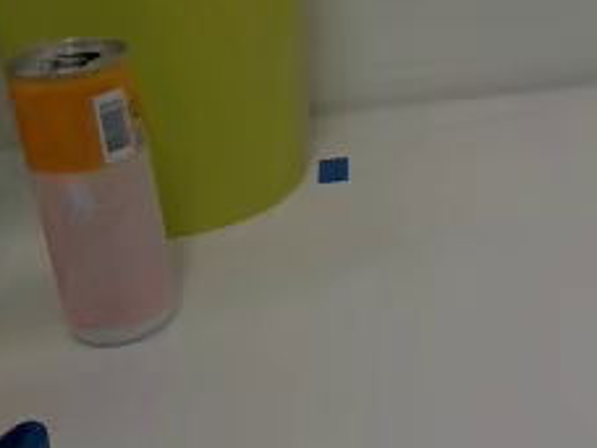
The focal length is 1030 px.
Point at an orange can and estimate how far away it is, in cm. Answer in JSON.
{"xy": [98, 187], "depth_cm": 44.1}
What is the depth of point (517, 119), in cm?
71.0
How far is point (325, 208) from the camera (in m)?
0.596
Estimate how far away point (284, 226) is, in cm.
57.8
